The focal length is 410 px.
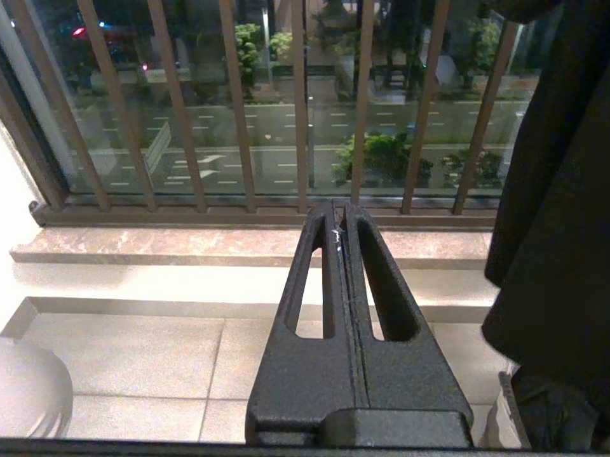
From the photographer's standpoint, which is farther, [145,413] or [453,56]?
[145,413]

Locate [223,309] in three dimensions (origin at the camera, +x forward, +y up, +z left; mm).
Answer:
(1164, -226, 228)

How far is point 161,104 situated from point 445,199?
692 millimetres

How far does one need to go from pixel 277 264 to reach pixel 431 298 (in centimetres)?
41.9

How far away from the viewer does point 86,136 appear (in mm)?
965

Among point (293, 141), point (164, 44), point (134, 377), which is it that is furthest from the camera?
point (134, 377)

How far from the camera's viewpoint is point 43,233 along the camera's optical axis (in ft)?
3.50

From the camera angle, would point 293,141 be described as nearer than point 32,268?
Yes

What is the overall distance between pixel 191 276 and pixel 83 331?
371 mm

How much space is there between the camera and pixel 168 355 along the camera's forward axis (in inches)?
43.66

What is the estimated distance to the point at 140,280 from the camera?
1.12 meters

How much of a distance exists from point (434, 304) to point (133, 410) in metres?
0.81

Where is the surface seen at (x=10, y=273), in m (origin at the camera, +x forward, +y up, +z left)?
(1.096, -0.121, 0.784)

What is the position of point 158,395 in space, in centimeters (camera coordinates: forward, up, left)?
(102.8, -41.5, 36.5)

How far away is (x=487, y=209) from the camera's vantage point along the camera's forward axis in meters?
1.02

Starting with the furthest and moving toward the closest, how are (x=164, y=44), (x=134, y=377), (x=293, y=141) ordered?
(x=134, y=377) > (x=293, y=141) > (x=164, y=44)

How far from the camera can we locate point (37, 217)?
1055 mm

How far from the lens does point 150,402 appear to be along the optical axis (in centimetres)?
101.6

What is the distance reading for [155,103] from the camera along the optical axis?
0.89m

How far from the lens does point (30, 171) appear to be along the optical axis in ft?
3.29

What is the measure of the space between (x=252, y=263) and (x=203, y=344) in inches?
11.75

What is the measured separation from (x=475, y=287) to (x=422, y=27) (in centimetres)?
64.0
